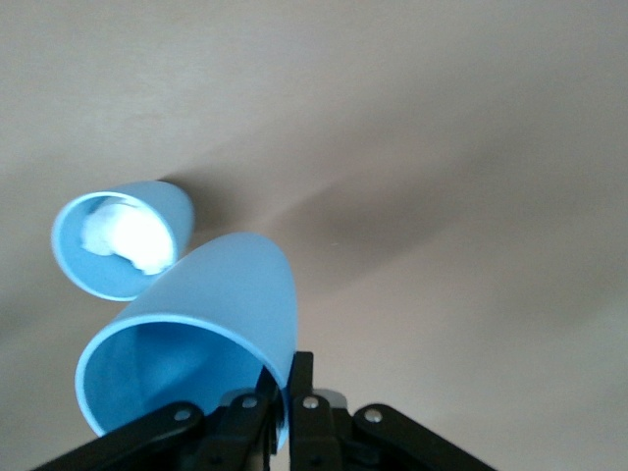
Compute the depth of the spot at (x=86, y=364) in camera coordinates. The spot at (x=86, y=364) sits about 5.3 inches away.
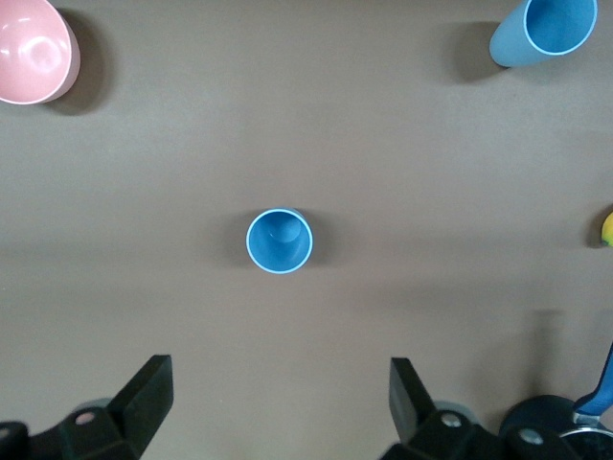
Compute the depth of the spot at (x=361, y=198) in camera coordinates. The spot at (x=361, y=198) sits about 21.2 inches away.
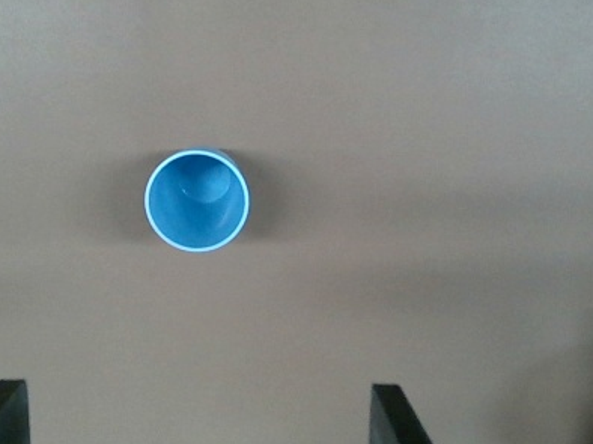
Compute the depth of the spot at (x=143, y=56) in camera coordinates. The spot at (x=143, y=56) sits about 19.9 inches away.
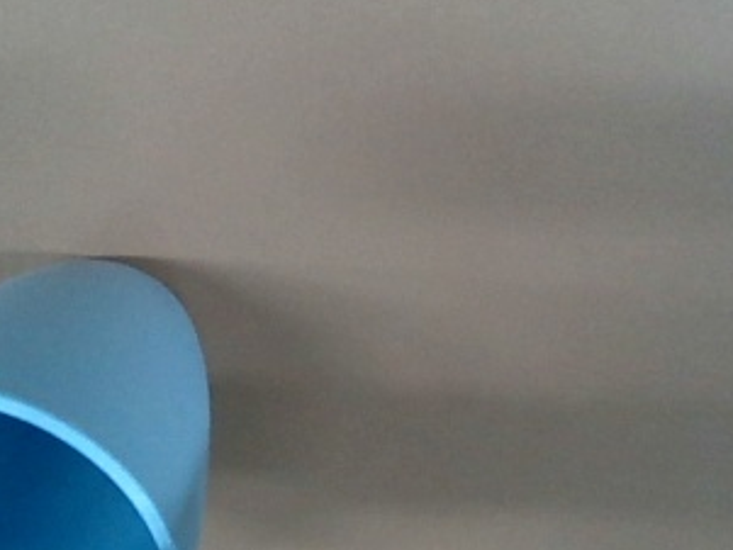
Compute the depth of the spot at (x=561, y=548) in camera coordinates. The spot at (x=561, y=548) sits about 11.0 inches away.
